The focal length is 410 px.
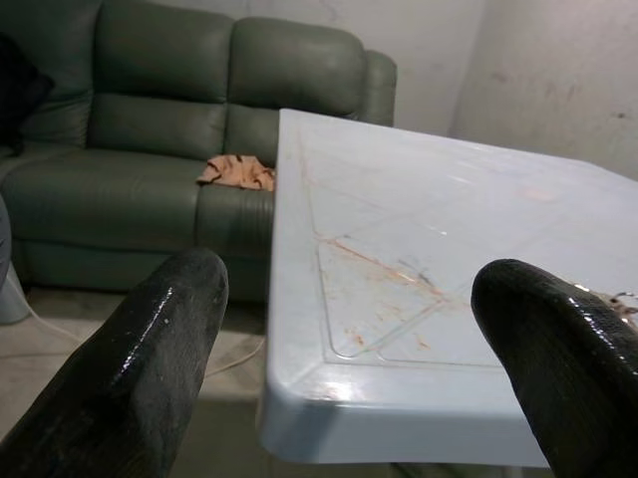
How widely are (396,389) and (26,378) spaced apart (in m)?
1.08

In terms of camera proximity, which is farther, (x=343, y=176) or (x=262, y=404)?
(x=343, y=176)

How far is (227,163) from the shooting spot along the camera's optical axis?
1.27 metres

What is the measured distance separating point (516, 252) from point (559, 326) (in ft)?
1.22

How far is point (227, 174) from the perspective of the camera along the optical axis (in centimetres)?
120.5

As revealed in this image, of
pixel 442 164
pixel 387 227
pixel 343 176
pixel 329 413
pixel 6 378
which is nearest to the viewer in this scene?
pixel 329 413

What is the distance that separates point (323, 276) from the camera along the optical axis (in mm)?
300

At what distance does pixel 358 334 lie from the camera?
0.25m

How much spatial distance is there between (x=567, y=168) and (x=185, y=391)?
3.149 ft

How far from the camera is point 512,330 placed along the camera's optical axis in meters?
0.09

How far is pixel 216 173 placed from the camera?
1.20 meters

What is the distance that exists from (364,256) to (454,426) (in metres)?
0.16

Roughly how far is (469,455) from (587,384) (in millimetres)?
187

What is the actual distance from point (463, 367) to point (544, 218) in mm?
370

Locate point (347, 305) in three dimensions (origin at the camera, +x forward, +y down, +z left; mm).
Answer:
(273, 45, -17)

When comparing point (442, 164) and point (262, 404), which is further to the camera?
point (442, 164)

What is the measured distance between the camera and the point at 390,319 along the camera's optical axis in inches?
10.57

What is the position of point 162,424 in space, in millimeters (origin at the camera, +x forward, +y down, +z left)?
(67, 31, 27)

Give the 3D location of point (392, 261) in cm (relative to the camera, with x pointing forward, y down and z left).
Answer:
(34.2, 1.9, -5.9)

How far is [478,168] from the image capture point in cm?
72.3

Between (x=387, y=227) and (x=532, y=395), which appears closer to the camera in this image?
(x=532, y=395)

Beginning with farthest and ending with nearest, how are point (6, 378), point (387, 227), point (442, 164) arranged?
point (6, 378) → point (442, 164) → point (387, 227)

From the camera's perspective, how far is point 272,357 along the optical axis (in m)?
0.22
